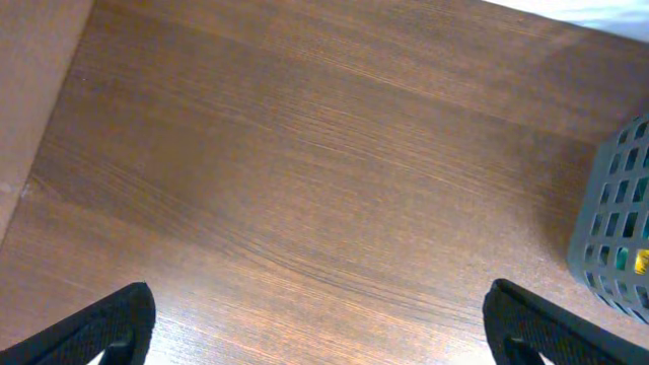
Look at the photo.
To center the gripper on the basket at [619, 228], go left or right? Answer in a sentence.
To center on the basket at [619, 228], the arm must translate right.
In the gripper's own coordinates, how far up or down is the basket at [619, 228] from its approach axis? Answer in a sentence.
The gripper's vertical error to the basket at [619, 228], expressed in its own frame, is 10.5 centimetres down.
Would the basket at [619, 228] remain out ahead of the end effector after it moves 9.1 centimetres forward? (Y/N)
Y
